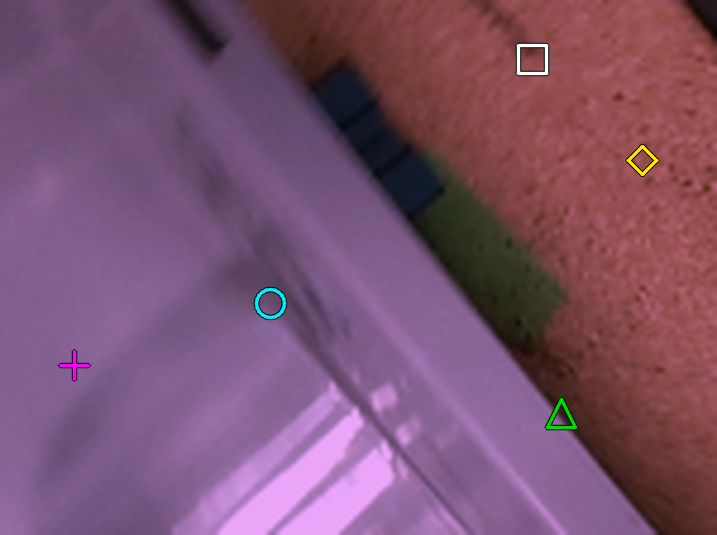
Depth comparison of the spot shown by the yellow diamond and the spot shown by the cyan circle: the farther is the spot shown by the yellow diamond.
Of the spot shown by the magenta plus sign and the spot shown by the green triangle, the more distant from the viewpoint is the spot shown by the green triangle.
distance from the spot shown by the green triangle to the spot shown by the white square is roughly 105 mm
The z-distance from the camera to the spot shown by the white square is 440 mm.
